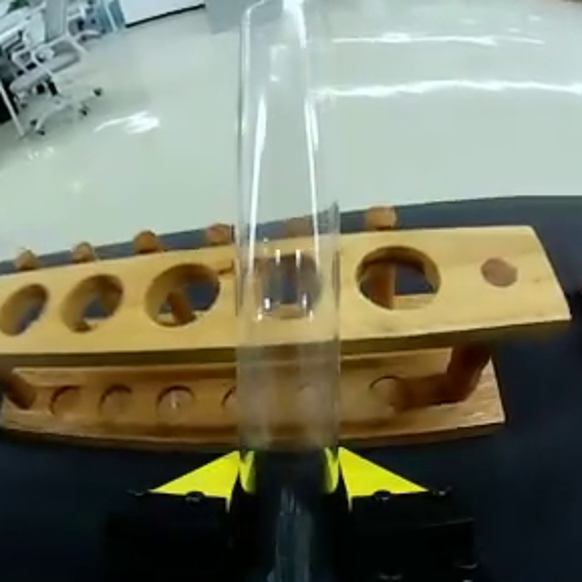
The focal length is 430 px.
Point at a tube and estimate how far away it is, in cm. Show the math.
Position in the image: (284, 232)
Opposite edges: (238, 367), (339, 367)
Span in pixels = 339 − 238 = 101 px
Real span ≈ 2.2 cm
Depth = focal length × real span / span in pixels = 430 × 2.2 / 101 = 9.4 cm
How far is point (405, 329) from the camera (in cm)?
10.0
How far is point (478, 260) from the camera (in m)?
0.109
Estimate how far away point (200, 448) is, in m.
0.166
